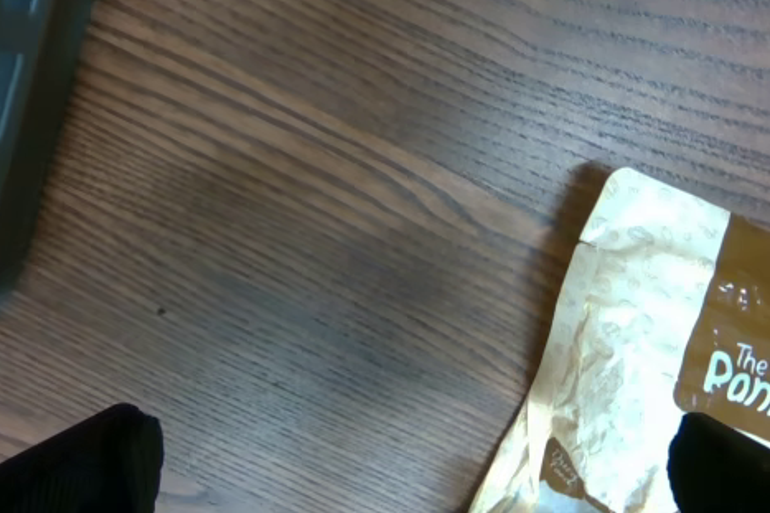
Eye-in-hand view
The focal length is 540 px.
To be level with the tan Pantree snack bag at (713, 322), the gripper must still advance 0.074 metres.
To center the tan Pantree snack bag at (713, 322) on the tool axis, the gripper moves 0.099 metres to the right and 0.026 metres down.
